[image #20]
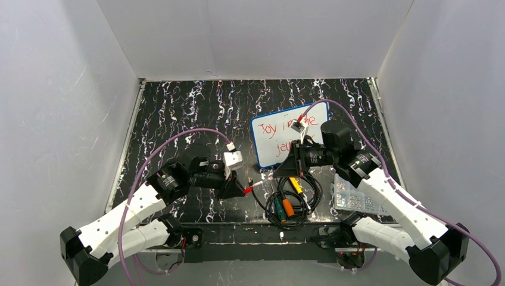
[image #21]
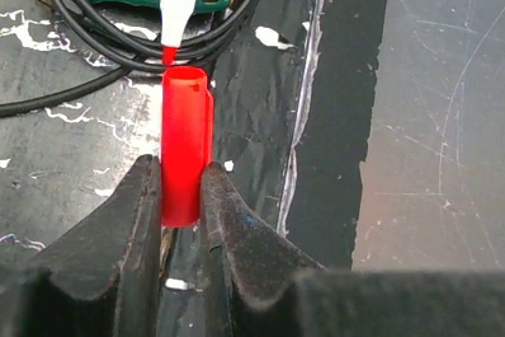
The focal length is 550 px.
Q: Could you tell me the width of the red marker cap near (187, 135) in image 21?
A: Approximately 13 millimeters.
